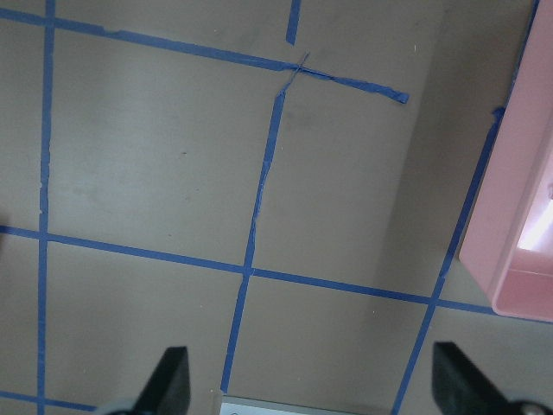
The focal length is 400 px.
Give the horizontal offset in the image from the fingertips to the pink bin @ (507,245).
Answer: Right: 203 mm.
From where this photo was taken, how far away is the pink bin?
Answer: 379 mm.
